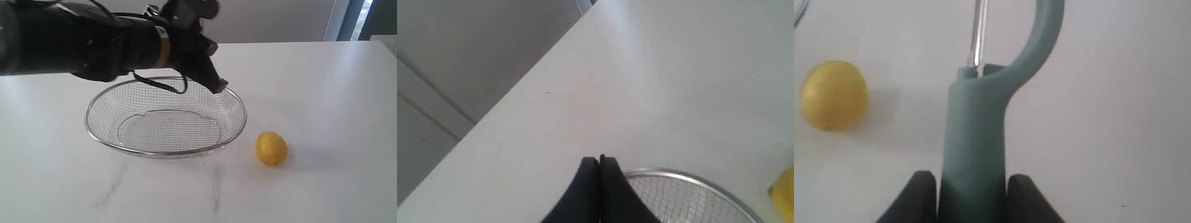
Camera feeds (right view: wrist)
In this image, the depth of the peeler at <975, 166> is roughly 11 cm.
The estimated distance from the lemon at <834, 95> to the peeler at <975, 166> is 26 cm.
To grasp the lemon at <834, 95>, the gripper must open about 6 cm.
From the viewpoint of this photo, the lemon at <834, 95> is 34 cm away.
